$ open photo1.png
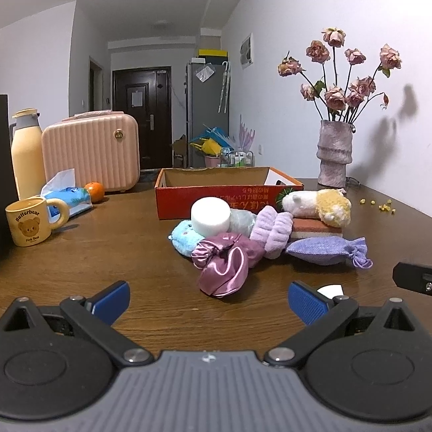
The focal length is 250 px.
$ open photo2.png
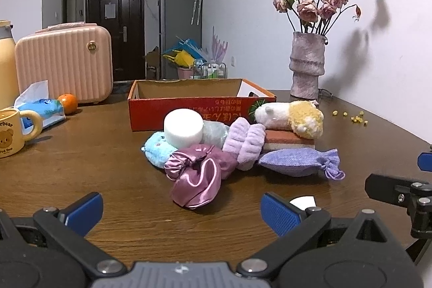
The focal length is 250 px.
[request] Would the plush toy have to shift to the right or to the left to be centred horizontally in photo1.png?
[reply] left
